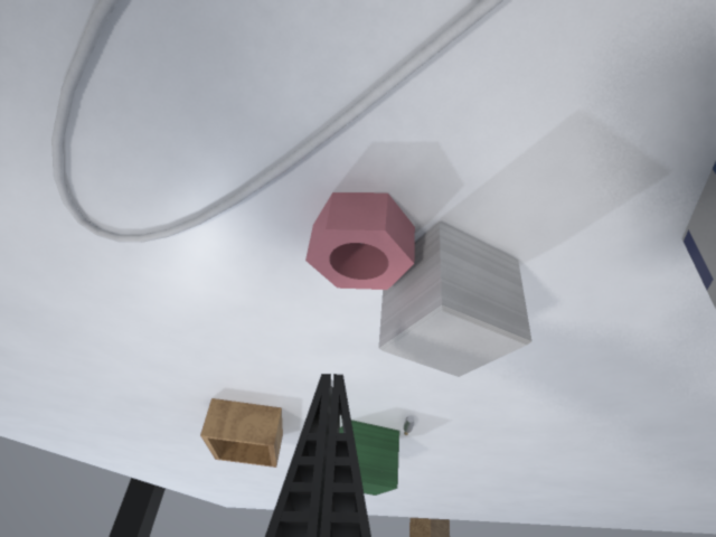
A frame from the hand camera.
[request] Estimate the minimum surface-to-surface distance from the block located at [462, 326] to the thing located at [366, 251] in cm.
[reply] 0.5
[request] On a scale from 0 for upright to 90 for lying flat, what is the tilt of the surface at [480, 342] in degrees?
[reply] 90
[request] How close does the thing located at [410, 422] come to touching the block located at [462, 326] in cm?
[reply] 18.4
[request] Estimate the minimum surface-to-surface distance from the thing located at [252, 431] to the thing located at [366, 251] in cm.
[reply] 24.0
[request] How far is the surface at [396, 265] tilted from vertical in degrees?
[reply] 90
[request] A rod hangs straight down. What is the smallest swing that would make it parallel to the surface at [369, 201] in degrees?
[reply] 0
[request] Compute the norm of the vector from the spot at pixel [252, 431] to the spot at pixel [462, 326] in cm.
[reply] 28.1
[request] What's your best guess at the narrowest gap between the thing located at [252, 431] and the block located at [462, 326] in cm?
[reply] 23.4
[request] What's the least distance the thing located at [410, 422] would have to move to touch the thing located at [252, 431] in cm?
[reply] 11.2
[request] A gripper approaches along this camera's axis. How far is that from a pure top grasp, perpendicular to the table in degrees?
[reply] 53
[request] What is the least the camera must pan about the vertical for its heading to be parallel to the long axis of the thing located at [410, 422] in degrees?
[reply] 4
